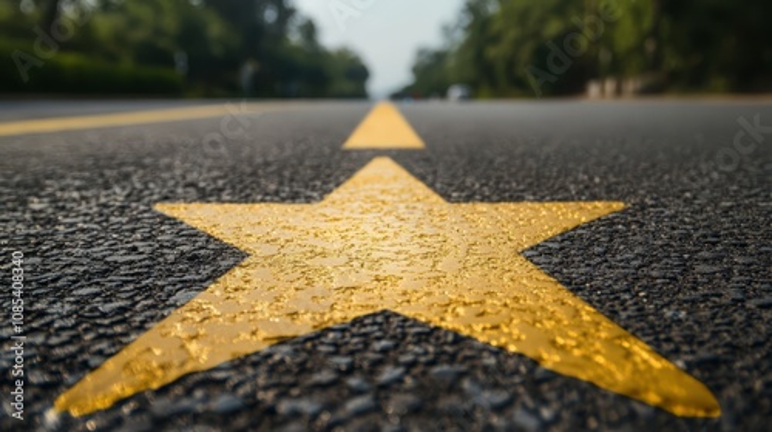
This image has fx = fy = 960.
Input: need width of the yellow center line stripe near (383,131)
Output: roughly 0.14 m
